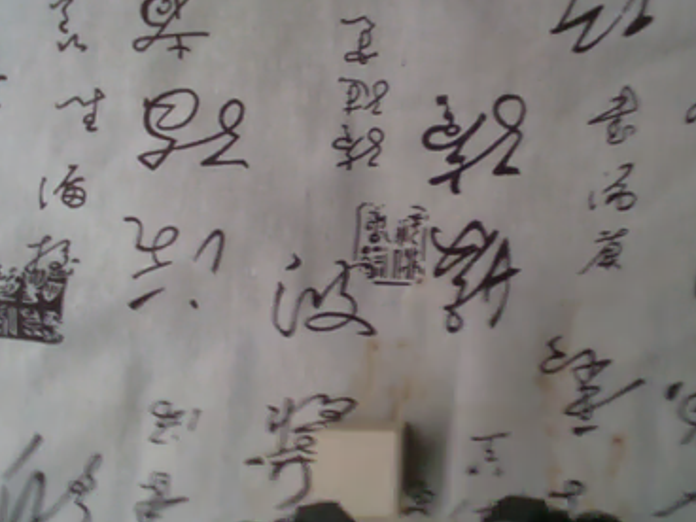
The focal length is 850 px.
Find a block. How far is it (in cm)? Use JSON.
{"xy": [358, 464], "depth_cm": 32.6}
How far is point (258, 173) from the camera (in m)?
0.328
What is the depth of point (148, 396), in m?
0.326
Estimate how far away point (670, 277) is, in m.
0.328
